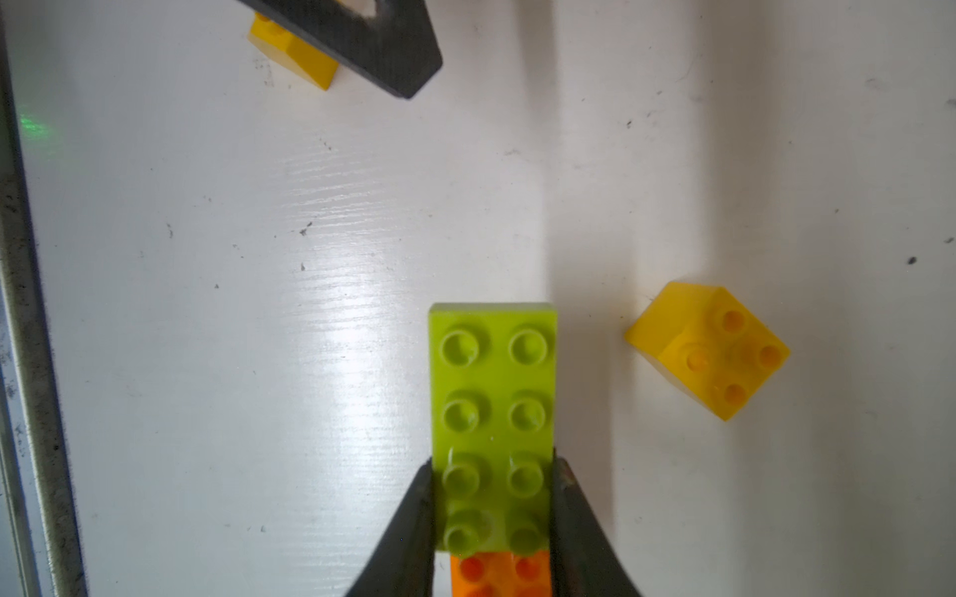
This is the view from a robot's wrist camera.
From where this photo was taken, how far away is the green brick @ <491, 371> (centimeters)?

Around 7.9 centimeters.

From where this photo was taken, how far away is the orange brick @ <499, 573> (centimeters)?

Around 8.8 centimeters.

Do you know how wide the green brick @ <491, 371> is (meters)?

Something like 0.030 meters.

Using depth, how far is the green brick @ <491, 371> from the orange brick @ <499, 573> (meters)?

Around 0.052 meters, point to point.

